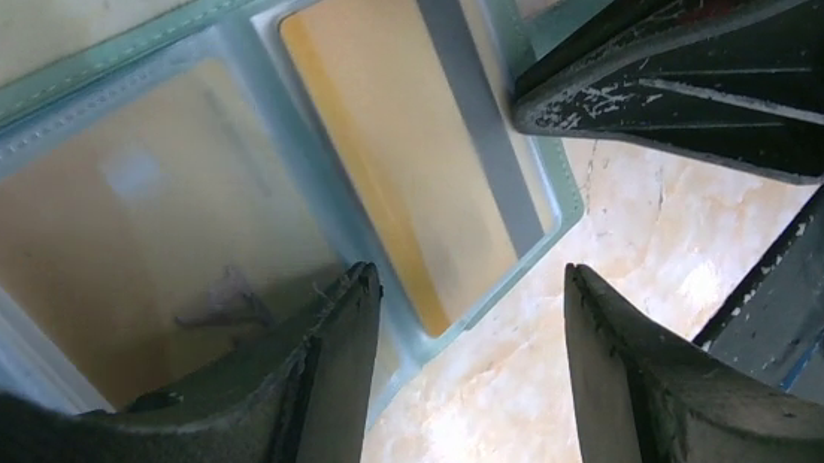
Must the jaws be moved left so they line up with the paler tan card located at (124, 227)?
yes

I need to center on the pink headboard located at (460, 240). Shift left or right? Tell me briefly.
I can't find the pink headboard in this picture.

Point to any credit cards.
(408, 138)

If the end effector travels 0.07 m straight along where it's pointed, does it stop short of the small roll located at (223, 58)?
I can't find the small roll in this picture.

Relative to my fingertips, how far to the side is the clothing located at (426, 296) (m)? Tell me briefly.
I don't see any clothing in this image.

